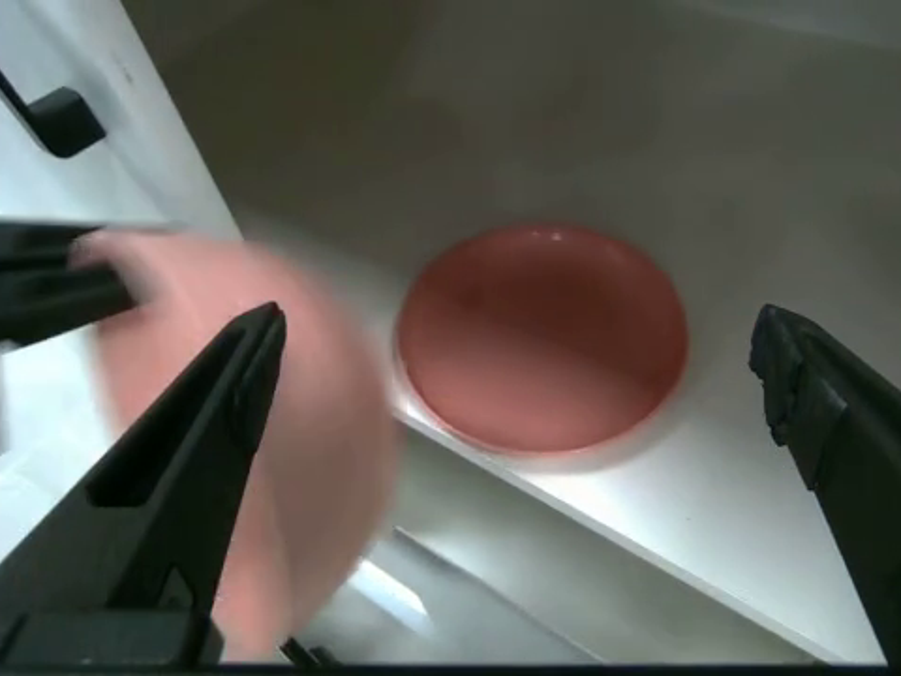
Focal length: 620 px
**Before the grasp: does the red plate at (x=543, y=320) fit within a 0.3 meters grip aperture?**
yes

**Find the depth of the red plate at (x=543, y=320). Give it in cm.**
Around 36.0 centimeters.

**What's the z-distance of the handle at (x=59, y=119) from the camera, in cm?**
23.8 centimeters or so.

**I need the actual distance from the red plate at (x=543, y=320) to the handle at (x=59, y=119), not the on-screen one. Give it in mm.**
About 245 millimeters apart.

